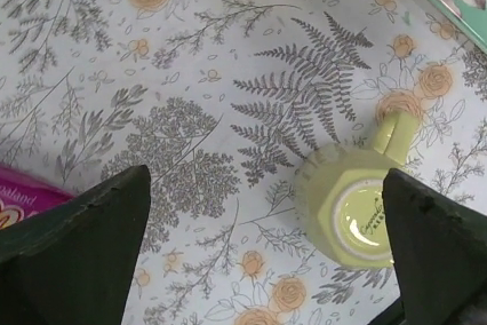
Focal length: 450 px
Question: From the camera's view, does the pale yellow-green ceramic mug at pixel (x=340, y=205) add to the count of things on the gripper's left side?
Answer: no

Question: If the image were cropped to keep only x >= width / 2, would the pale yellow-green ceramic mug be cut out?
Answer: no

